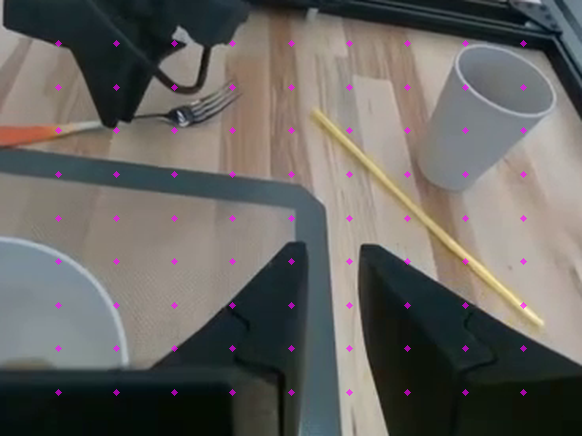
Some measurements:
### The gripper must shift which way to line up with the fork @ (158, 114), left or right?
left

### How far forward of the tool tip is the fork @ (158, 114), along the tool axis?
13.5 in

